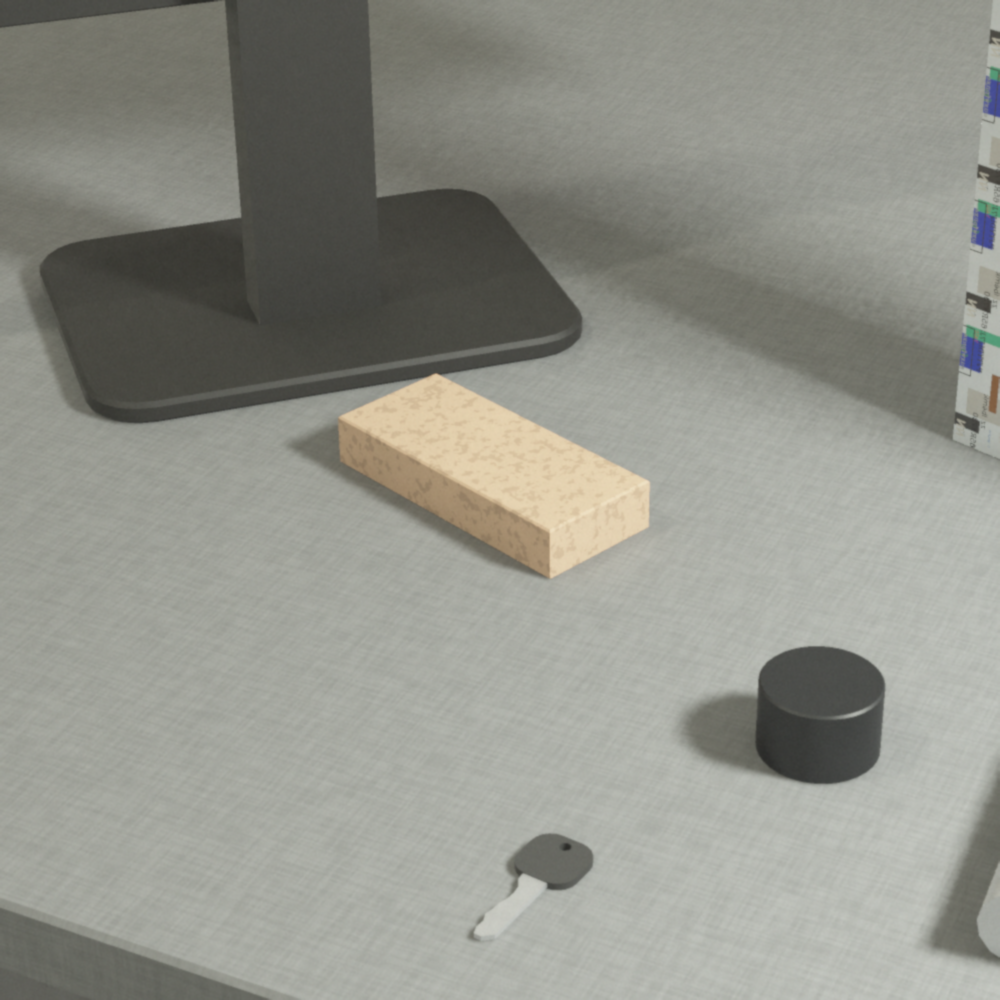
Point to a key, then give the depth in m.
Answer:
(538,876), 0.772 m

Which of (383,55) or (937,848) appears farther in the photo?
(383,55)

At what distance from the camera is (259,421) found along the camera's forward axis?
1.030m

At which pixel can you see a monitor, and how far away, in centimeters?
[302,248], 107.1 centimeters

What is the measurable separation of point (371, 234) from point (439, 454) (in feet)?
0.513

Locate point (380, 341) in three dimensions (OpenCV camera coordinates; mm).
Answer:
(-51, -68, 1068)

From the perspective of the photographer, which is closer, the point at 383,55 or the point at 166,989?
the point at 166,989

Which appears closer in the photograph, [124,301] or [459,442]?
[459,442]

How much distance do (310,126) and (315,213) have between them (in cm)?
4.0

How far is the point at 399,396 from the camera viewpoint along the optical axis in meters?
1.001

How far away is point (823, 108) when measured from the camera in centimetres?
131.1

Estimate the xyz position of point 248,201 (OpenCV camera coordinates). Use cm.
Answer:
(-10.7, -12.7, 105.9)

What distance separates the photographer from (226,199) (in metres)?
1.222

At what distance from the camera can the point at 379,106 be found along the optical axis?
132.3 centimetres

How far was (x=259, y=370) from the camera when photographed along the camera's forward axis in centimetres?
104.7

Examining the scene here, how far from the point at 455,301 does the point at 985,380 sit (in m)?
0.246

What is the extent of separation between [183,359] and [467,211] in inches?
7.47

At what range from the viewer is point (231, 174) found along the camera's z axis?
124.9 centimetres

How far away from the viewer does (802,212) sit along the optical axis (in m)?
1.199
